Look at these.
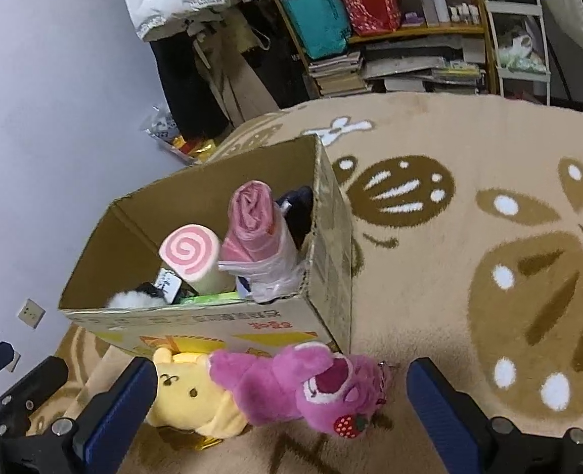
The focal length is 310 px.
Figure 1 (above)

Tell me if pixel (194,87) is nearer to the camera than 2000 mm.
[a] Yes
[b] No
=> [a]
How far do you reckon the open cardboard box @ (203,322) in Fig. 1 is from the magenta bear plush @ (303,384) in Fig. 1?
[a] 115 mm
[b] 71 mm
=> [b]
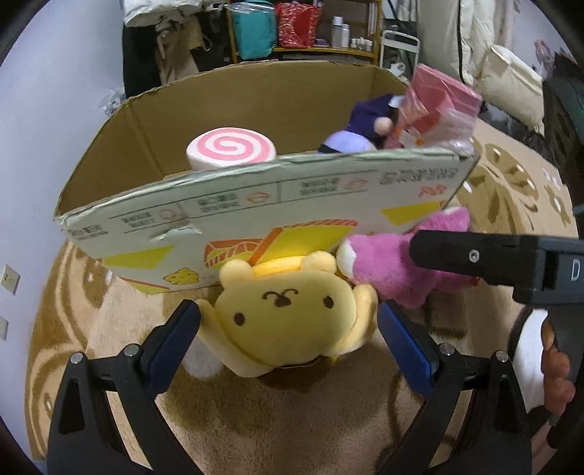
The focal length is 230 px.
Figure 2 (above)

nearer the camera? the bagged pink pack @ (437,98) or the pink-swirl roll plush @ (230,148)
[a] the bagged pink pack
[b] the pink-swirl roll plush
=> [a]
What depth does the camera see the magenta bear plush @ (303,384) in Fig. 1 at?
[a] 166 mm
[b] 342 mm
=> [a]
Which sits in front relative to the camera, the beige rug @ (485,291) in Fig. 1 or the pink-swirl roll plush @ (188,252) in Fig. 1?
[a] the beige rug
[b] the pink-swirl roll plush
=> [a]
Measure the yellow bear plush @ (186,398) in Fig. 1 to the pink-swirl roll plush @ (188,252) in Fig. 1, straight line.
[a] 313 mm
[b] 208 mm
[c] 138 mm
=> [c]
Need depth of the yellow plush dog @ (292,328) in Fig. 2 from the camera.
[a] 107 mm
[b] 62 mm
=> [a]
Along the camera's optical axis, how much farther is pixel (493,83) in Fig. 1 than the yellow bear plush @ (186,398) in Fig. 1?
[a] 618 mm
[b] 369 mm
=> [a]
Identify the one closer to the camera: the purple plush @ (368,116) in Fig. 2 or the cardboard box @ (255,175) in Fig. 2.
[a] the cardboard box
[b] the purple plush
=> [a]
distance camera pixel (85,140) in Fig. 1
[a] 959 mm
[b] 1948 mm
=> [a]
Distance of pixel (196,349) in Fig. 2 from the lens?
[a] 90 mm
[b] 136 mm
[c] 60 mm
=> [b]
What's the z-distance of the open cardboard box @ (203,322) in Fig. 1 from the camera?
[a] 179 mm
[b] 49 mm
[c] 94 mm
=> [a]
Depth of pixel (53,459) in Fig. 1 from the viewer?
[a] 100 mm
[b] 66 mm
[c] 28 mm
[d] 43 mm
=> [d]
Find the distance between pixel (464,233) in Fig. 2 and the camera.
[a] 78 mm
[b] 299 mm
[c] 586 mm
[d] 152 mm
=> [a]
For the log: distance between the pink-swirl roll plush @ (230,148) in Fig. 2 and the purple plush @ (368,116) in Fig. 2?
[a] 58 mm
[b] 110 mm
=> [b]
